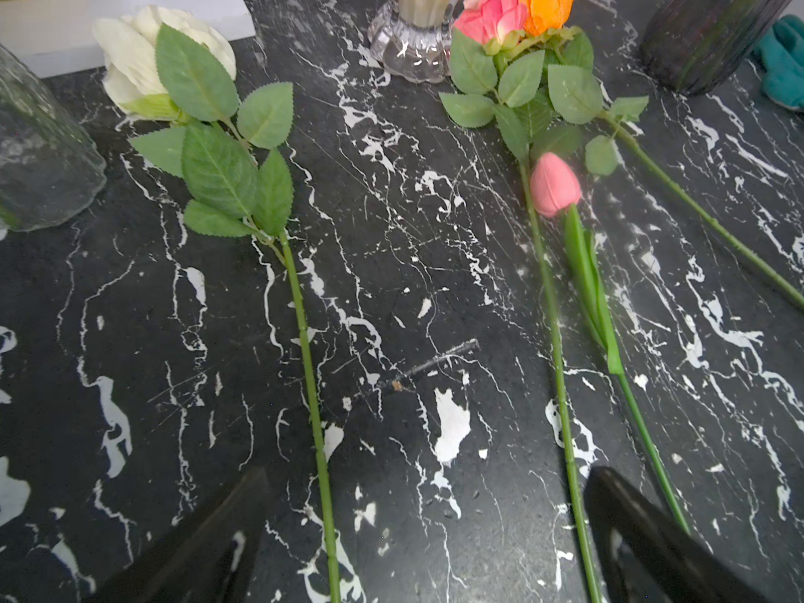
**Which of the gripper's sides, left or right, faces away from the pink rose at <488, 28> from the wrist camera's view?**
Left.

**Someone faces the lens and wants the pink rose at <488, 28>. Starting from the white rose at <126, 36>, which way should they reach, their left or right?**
Left.

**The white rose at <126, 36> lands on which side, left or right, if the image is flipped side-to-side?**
Right.

